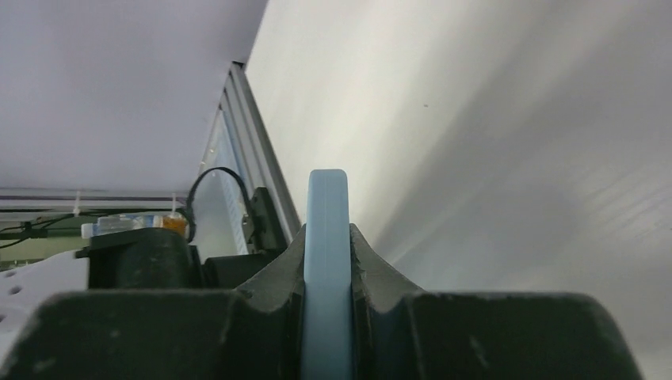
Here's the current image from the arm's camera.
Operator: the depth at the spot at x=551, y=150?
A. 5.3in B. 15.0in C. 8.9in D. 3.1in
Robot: A
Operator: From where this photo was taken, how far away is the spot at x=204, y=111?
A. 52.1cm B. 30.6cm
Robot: A
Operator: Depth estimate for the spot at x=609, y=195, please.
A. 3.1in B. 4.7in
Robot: B
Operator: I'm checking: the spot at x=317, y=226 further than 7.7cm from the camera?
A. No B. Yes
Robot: B
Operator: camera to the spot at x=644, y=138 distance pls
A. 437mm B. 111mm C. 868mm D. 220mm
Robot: B
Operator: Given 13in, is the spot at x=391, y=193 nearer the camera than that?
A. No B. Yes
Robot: B
